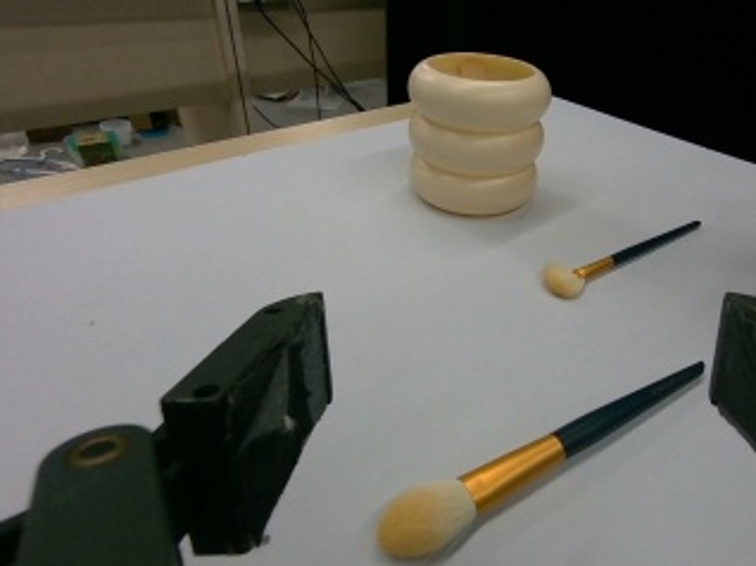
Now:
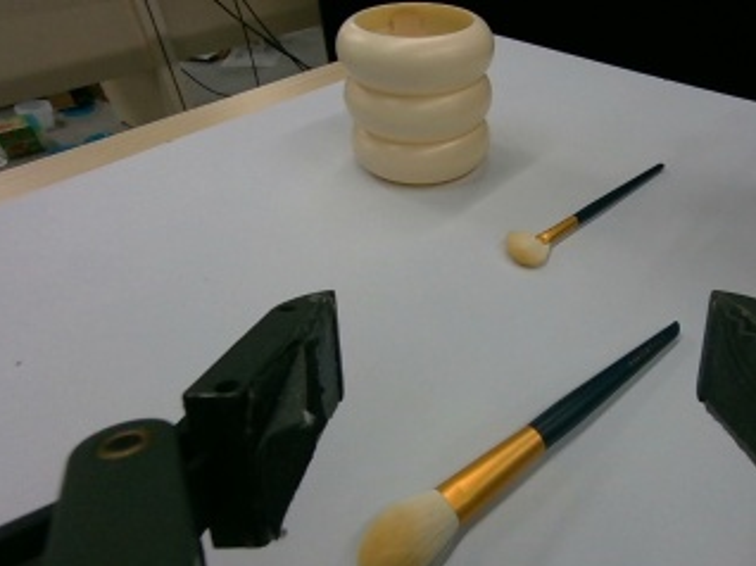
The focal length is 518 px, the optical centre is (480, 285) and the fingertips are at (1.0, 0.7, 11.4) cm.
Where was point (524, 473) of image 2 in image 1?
[542, 478]
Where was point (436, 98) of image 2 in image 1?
[493, 137]
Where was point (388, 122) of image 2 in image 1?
[446, 154]
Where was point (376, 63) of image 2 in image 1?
[442, 100]
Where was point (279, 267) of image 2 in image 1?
[324, 273]
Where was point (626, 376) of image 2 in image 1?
[649, 403]
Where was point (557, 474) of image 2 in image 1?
[576, 483]
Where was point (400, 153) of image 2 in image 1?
[453, 183]
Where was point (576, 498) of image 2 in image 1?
[591, 508]
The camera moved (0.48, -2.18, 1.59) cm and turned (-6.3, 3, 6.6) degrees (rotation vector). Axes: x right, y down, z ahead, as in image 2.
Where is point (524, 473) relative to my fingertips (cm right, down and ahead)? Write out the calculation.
In image 1: (542, 478)
Lens distortion: small
With the camera's turn undone = (542, 478) rotated by (6.3, -3, -6.6) degrees = (531, 408)
Disparity in y = 408 - 473 = -65 px
Pixels from centre = 408 - 285 = 123 px
Depth = (focal length × move down - pixels from centre × move ahead) / disparity = (518 × (-2.18) - 123 × 1.59) / (-65) = (-1129.24 - 195.57) / (-65) = -1324.81 / (-65) = 20.4 cm
Right of the camera = (x - centre x) × depth / focal length = (524 - 480) × 20.4 / 518 = 1.7 cm
Down from the camera = (y - centre y) × depth / focal length = (473 - 285) × 20.4 / 518 = 7.4 cm
From the fingertips = (right, down, depth) - fingertips = (1.7, 7.4, 20.4) - (1.0, 0.7, 11.4) = (0.7, 6.7, 9.0) cm
If I closed now, would that point be between the fingertips? no
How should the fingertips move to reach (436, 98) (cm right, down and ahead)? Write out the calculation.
In image 1: (493, 137)
Lens distortion: small
With the camera's turn undone = (493, 137) rotated by (6.3, -3, -6.6) degrees = (445, 74)
Disparity in y = 74 - 98 = -24 px
Pixels from centre = 74 - 285 = -211 px
Depth = (focal length × move down - pixels from centre × move ahead) / disparity = (518 × (-2.18) - (-211) × 1.59) / (-24) = (-1129.24 - (-335.49)) / (-24) = -793.75 / (-24) = 33.1 cm
Right of the camera = (x - centre x) × depth / focal length = (436 - 480) × 33.1 / 518 = -2.8 cm
Down from the camera = (y - centre y) × depth / focal length = (98 - 285) × 33.1 / 518 = -11.9 cm
From the fingertips = (right, down, depth) - fingertips = (-2.8, -11.9, 33.1) - (1.0, 0.7, 11.4) = (-3.8, -12.6, 21.7) cm
If I closed now, would that point be between the fingertips? no
